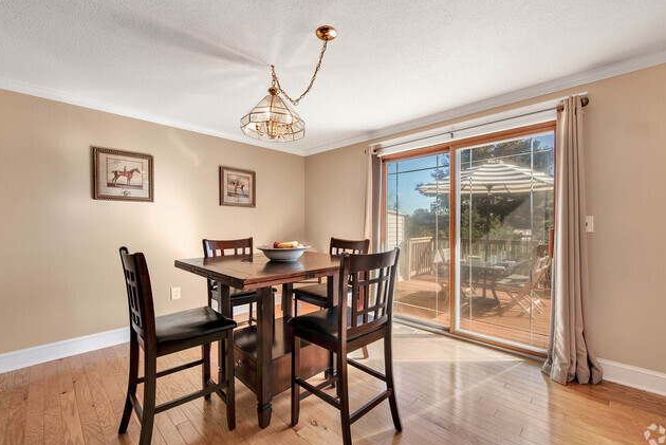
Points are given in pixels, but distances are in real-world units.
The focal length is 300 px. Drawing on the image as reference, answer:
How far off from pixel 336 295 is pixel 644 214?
89.4 inches

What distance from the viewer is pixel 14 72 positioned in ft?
7.56

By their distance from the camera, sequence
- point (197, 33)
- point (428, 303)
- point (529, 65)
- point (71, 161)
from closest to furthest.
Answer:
point (197, 33) < point (529, 65) < point (71, 161) < point (428, 303)

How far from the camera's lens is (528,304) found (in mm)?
2790

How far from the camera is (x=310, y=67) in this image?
7.41ft

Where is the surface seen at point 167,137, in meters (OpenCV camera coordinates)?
(-1.86, -0.95, 3.33)

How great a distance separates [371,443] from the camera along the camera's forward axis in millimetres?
1612

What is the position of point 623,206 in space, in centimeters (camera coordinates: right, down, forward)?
(213, -11, 221)

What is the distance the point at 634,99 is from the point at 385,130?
2.18m

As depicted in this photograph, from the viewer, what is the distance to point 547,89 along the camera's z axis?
253 cm

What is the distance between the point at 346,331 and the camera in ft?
4.88

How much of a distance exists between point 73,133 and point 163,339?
8.07 ft

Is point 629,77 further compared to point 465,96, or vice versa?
point 465,96

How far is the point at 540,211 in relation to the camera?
2.67 meters

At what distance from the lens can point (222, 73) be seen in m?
2.37

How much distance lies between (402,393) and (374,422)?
395 mm

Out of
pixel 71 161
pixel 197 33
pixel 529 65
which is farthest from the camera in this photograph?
pixel 71 161

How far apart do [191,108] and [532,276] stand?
145 inches

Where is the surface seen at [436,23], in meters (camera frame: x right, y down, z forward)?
(0.61, -1.19, 1.79)

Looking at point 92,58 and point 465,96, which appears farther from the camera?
point 465,96

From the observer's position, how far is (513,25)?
1.81m

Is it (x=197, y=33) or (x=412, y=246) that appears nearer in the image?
(x=197, y=33)

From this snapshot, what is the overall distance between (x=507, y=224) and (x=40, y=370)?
427 centimetres
